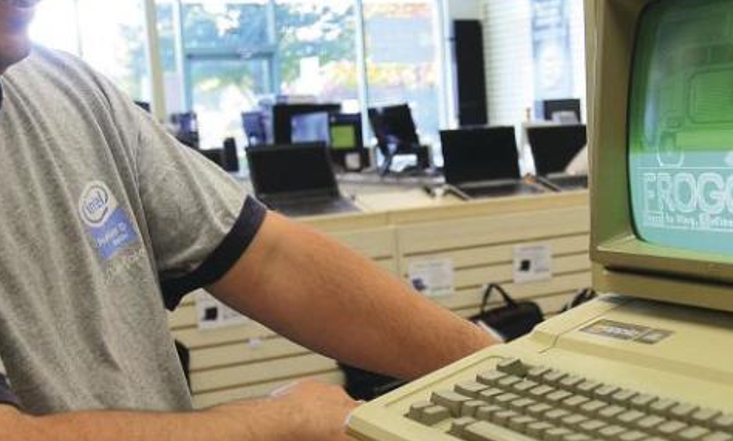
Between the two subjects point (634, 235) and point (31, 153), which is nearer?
point (634, 235)

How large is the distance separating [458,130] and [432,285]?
658 mm

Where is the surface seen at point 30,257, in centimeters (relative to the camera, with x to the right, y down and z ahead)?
(-32, 4, 102)

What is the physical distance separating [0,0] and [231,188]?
1.08 ft

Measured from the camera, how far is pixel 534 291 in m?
2.79

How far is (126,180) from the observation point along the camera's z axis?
1153mm

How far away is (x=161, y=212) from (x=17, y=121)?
0.58 ft

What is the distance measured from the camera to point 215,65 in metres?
10.3

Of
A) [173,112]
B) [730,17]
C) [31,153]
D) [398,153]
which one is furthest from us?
[173,112]

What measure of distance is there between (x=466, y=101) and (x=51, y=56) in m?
10.1

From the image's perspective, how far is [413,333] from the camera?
1.08 meters

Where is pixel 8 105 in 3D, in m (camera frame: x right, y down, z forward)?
(-0.36, -0.12, 1.08)

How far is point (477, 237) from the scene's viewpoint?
2.70 meters

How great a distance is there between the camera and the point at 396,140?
6.75 meters

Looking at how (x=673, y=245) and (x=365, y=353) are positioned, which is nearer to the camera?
(x=673, y=245)

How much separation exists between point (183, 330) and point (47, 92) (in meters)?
1.46

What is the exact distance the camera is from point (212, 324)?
2564 mm

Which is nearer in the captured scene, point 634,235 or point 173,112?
point 634,235

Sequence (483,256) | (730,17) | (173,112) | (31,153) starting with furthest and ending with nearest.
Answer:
(173,112) > (483,256) > (31,153) > (730,17)

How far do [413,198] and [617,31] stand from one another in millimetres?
2114

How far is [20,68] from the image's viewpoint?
1163mm

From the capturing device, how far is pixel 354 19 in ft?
35.6

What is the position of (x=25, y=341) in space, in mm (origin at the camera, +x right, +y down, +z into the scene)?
(-316, 113, 991)
